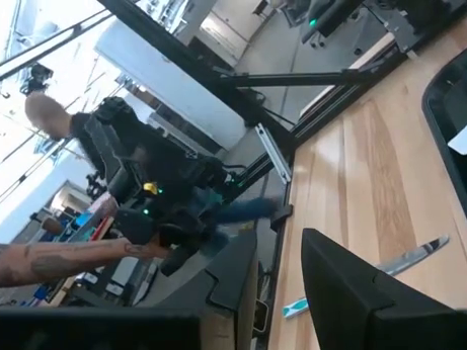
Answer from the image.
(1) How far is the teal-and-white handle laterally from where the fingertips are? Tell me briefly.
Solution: 5.2 cm right, roughly.
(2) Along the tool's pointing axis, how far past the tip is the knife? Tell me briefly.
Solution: Approximately 19.6 cm.
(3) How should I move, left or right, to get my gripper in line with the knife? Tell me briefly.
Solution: right
